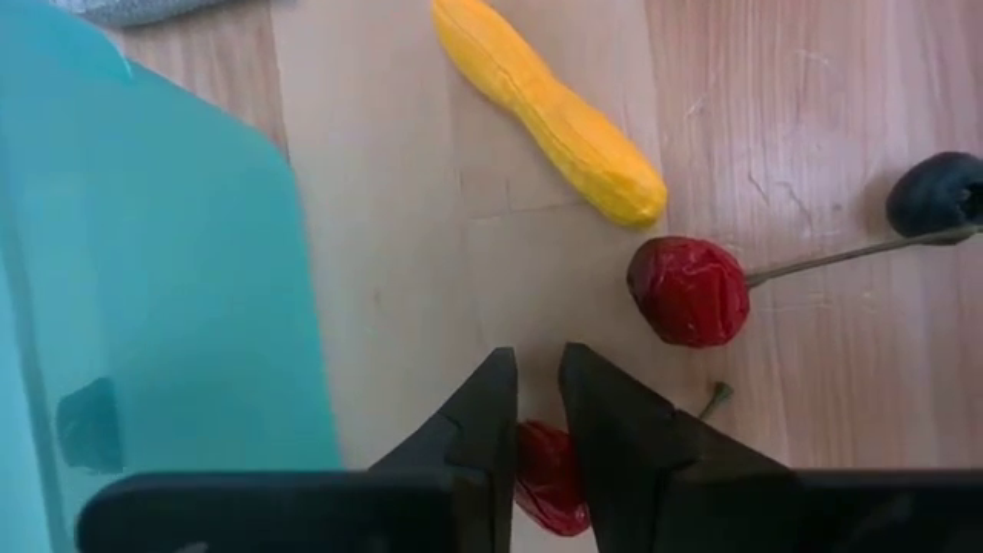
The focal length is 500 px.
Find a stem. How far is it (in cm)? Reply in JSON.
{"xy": [960, 232], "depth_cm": 8.5}
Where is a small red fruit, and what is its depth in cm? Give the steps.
Pixel: (687, 284)
Edges: (632, 291), (747, 291)
Span in pixels = 747 − 632 = 115 px
True span ≈ 2.0 cm
Depth = focal length × true span / span in pixels = 500 × 2.0 / 115 = 8.7 cm
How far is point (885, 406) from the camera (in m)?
0.096
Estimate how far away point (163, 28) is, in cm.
12.8
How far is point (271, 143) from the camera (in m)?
0.119
